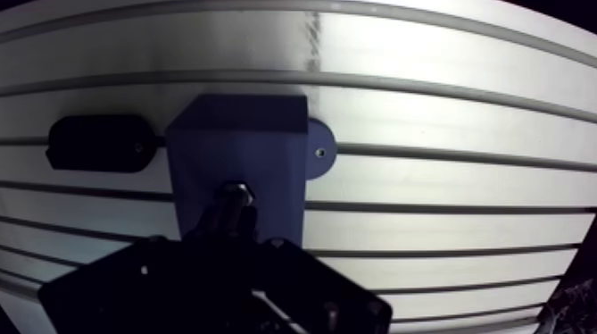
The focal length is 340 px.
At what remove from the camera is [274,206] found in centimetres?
18.4

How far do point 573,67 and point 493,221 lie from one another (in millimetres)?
158

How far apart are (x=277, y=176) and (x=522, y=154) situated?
0.211 metres

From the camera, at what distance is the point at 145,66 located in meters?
0.217

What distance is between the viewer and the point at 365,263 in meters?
0.296

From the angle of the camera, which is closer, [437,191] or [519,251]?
[437,191]

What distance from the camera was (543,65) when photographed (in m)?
0.208

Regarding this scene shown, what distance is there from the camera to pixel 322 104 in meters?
0.230

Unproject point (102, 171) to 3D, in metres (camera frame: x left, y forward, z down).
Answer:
(0.157, 0.241, 0.002)

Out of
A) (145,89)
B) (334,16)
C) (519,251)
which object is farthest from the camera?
(519,251)

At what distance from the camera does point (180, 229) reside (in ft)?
0.630

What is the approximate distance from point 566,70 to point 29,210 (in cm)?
52.7

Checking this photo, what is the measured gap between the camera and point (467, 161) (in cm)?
25.0

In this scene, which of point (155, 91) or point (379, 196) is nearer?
point (155, 91)

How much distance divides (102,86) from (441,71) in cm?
24.9

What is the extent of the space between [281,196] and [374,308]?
3.82 inches

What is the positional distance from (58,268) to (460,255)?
0.442 metres

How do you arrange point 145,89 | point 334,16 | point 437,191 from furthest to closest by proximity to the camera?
point 437,191
point 145,89
point 334,16

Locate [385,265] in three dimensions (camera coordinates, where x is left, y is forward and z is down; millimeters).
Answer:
(-81, 298, 90)

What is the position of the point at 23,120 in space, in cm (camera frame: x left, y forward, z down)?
(24.9, 23.4, -4.5)

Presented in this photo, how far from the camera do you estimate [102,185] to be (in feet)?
0.863

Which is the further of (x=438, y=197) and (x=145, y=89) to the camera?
(x=438, y=197)

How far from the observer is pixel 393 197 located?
0.264m
